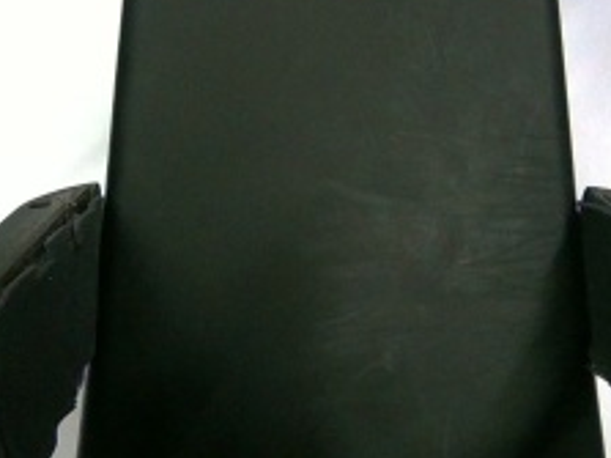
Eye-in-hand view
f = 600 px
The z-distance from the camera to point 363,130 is 8.9 cm.
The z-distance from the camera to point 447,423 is 8.3 cm.
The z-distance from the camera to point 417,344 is 8.5 cm.
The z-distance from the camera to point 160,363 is 8.3 cm.
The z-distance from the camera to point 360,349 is 8.4 cm.
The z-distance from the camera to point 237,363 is 8.4 cm.
